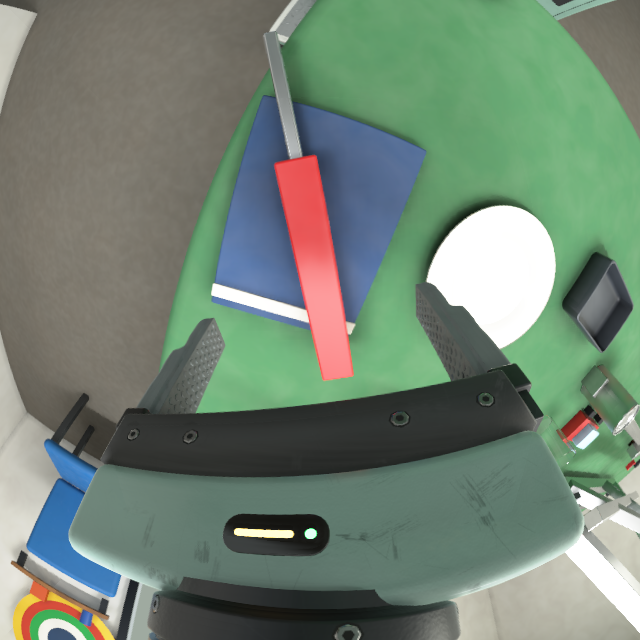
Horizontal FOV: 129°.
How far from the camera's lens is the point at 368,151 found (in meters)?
0.180

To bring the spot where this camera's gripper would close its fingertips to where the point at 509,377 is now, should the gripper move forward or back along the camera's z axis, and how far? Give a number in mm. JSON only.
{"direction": "back", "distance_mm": 81}

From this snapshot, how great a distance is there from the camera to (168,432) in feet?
0.209

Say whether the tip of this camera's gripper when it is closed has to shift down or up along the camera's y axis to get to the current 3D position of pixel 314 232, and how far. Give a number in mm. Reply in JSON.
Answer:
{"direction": "up", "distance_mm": 57}

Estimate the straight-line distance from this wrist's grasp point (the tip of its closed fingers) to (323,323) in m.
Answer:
0.065

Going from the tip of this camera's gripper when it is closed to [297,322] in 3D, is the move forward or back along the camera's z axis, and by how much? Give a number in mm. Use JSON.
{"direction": "forward", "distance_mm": 100}

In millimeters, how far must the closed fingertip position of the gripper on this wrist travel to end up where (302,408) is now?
90

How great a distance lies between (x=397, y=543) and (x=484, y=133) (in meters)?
0.277

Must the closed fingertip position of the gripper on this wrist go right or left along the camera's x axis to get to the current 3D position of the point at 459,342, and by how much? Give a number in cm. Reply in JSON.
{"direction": "right", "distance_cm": 5.4}

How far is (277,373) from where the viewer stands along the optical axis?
30.5 cm

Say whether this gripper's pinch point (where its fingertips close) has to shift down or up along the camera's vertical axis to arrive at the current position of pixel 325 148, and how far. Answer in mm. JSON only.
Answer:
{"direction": "up", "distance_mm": 122}

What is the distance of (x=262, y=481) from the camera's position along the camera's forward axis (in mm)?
49

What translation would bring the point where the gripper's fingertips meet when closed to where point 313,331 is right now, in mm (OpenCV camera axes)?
(-2, 11, 68)

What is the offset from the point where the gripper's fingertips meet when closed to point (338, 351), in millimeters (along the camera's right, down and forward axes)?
(18, 28, 78)

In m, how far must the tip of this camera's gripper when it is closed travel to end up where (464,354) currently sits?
0.084

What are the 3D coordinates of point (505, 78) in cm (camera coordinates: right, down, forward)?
(16.6, -21.6, 14.8)

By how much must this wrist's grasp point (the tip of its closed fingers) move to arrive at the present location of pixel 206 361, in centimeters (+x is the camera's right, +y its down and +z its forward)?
(-5.5, 2.3, -1.7)

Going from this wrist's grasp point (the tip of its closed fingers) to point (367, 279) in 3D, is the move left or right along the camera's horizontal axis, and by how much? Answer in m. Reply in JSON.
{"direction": "right", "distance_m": 0.043}

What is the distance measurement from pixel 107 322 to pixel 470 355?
1.580 meters

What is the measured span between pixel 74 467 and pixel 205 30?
2.218 meters
